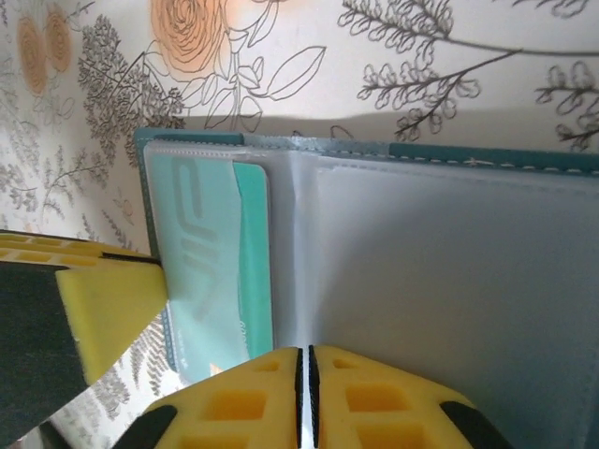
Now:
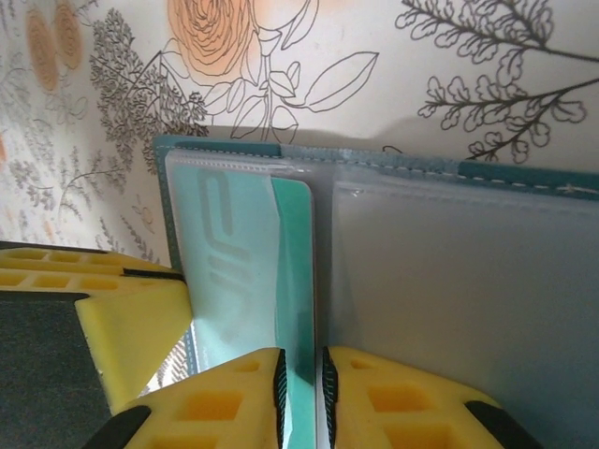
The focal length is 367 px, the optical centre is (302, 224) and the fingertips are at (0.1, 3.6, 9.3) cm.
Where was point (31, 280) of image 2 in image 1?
[14, 255]
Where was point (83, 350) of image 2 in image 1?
[61, 317]
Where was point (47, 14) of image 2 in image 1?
[39, 21]
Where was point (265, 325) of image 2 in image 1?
[230, 302]
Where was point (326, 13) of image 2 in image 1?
[284, 15]
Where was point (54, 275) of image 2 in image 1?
[37, 253]
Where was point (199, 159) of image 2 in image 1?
[173, 148]
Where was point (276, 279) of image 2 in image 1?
[238, 257]
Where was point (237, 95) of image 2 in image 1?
[210, 89]
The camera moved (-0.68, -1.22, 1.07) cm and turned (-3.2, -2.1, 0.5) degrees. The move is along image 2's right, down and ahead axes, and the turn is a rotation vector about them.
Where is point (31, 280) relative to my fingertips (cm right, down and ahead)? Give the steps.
Match in image 1: (14, 255)
Lens distortion: small
Without the rotation = (14, 255) rotated by (3.2, 2.1, -0.5) degrees = (36, 236)
Disparity in y = 236 - 280 = -44 px
Pixels from centre = 236 - 224 = 12 px
Depth = (focal length * move down - pixels from centre * move ahead) / disparity = (367 * (-1.22) - 12 * 1.07) / (-44) = (-447.74 - 12.84) / (-44) = -460.58 / (-44) = 10.5 cm
Right of the camera = (x - centre x) * depth / focal length = (31 - 302) * 10.5 / 367 = -7.8 cm
Down from the camera = (y - centre y) * depth / focal length = (280 - 224) * 10.5 / 367 = 1.6 cm
From the fingertips = (right, down, depth) - fingertips = (-7.8, 1.6, 10.5) - (0.1, 3.6, 9.3) = (-7.9, -2.0, 1.2) cm
Would closing now pinch that exact spot? no
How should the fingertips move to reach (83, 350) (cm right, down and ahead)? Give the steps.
Match in image 1: (61, 317)
Lens distortion: small
Without the rotation = (61, 317) rotated by (3.2, 2.1, -0.5) degrees = (83, 296)
Disparity in y = 296 - 350 = -54 px
Pixels from centre = 296 - 224 = 72 px
Depth = (focal length * move down - pixels from centre * move ahead) / disparity = (367 * (-1.22) - 72 * 1.07) / (-54) = (-447.74 - 77.04) / (-54) = -524.78 / (-54) = 9.7 cm
Right of the camera = (x - centre x) * depth / focal length = (83 - 302) * 9.7 / 367 = -5.8 cm
Down from the camera = (y - centre y) * depth / focal length = (350 - 224) * 9.7 / 367 = 3.3 cm
From the fingertips = (right, down, depth) - fingertips = (-5.8, 3.3, 9.7) - (0.1, 3.6, 9.3) = (-5.9, -0.3, 0.4) cm
Would closing now pinch that exact spot? no
